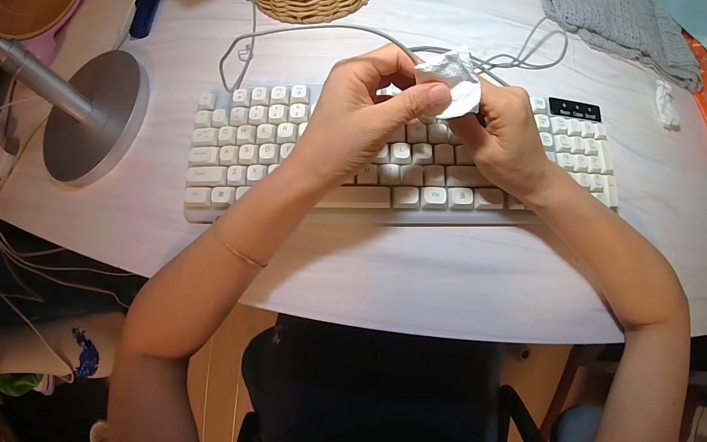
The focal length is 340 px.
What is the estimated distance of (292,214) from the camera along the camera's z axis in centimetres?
21.9

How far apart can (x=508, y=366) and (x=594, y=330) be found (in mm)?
662

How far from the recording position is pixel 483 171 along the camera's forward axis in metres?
0.233

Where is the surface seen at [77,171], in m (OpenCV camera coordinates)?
(-0.319, -0.054, 0.293)

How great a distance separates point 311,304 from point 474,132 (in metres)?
0.187

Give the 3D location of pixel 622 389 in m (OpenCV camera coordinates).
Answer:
(0.233, 0.149, 0.197)

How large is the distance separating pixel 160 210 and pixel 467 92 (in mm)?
287

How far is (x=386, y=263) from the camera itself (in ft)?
0.920

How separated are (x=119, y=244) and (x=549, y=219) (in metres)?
0.404

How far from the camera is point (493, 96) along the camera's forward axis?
7.81 inches

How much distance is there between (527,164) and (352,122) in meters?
0.130

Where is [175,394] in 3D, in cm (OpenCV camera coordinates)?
(-14.5, 14.2, 22.3)

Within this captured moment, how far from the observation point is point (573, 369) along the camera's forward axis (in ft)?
3.196

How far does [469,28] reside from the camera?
13.03 inches

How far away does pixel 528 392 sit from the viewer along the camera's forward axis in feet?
2.919

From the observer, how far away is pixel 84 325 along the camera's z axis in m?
0.655

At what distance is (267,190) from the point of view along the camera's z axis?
21.7cm

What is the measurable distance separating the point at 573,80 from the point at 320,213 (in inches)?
12.98
